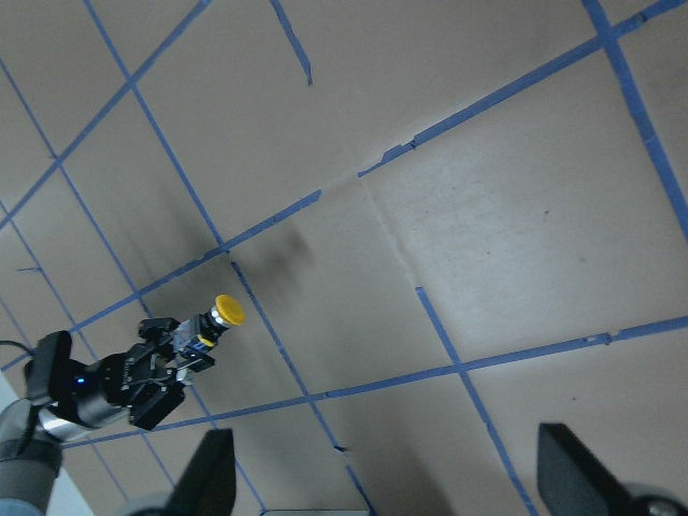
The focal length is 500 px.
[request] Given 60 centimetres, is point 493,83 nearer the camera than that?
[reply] Yes.
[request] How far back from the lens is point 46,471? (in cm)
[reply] About 57.4 centimetres from the camera.
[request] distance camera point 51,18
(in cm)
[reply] Estimated at 66.7 centimetres.
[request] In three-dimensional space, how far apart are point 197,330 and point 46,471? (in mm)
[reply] About 245 millimetres.
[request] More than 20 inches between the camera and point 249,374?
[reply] Yes.
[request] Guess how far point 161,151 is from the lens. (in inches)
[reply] The depth is 25.8 inches.
